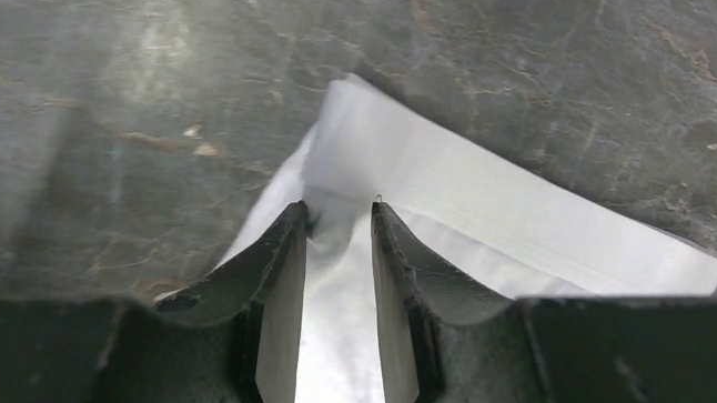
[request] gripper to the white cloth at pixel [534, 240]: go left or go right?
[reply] Right, as far as I can tell.
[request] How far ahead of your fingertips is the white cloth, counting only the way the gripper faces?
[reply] 9 millimetres ahead.
